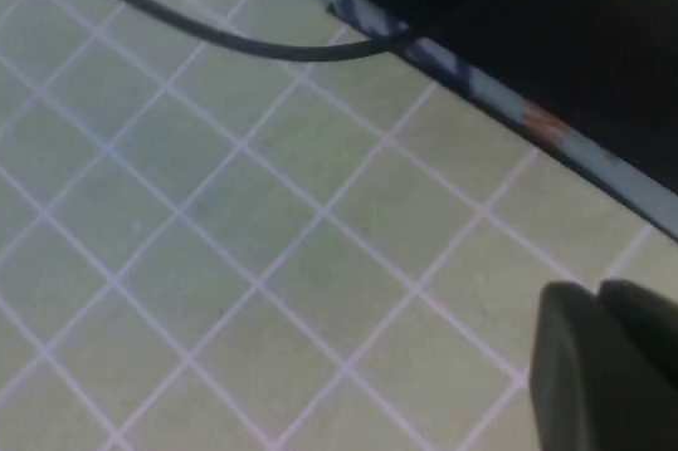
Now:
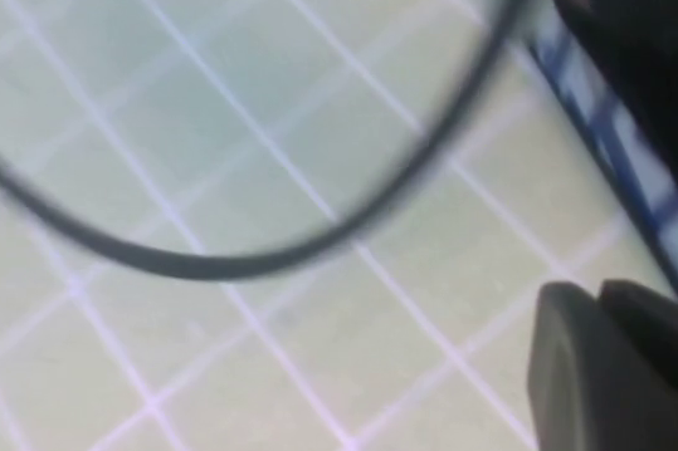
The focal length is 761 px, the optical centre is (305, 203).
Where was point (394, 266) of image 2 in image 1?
[275, 156]
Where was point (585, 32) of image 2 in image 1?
moved
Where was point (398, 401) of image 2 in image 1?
[286, 246]
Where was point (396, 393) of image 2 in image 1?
[284, 241]
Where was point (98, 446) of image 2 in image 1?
[76, 317]
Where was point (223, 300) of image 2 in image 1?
[156, 201]
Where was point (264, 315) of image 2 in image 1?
[186, 206]
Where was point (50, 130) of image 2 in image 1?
[15, 103]
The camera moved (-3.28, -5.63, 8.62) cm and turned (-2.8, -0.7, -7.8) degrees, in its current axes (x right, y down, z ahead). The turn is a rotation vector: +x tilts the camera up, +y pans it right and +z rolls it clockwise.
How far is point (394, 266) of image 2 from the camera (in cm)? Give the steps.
Match in image 1: (275, 156)
Lens distortion: small
Without the rotation = (275, 156) rotated by (2.8, 0.7, 7.8) degrees = (293, 116)
Parallax in y = 116 - 266 = -150 px
Pixels from centre = 116 - 203 = -87 px
Depth = (focal length * move down - pixels from centre * move ahead) / parallax = (761 * (-5.63) - (-87) * 8.62) / (-150) = (-4284.43 - (-749.94)) / (-150) = -3534.49 / (-150) = 23.6 cm
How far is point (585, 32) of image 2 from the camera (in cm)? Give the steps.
Match in image 1: it moved, so can't triangulate
Depth by eye ~ 21.0 cm
